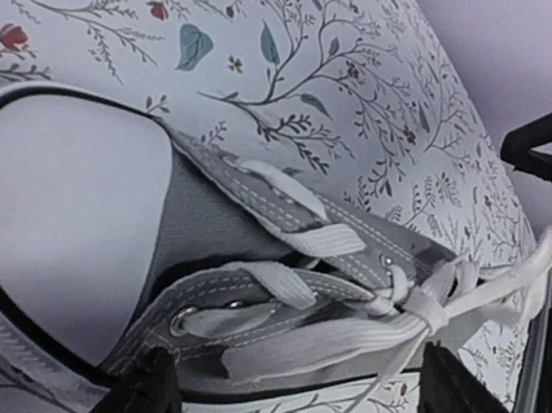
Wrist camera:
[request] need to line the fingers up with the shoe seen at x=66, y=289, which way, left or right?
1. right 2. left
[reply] 2. left
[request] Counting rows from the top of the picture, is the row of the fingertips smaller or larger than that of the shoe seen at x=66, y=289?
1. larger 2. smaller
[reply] 1. larger
